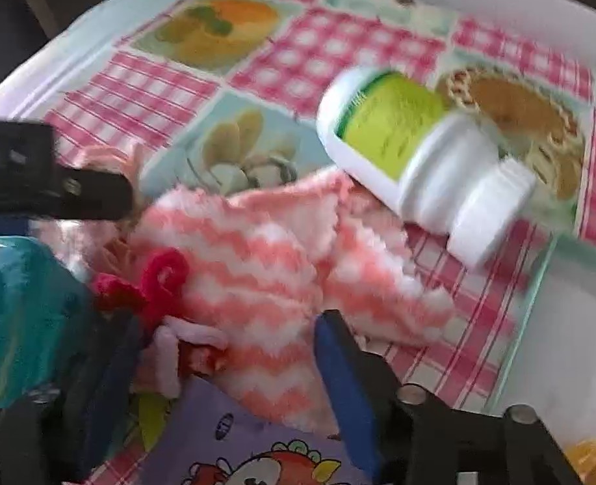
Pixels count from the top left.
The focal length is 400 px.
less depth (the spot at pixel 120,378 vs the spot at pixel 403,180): the spot at pixel 120,378
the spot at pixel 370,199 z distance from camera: 20 centimetres
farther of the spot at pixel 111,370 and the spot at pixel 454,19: the spot at pixel 454,19
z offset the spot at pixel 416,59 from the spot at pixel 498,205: 12 centimetres
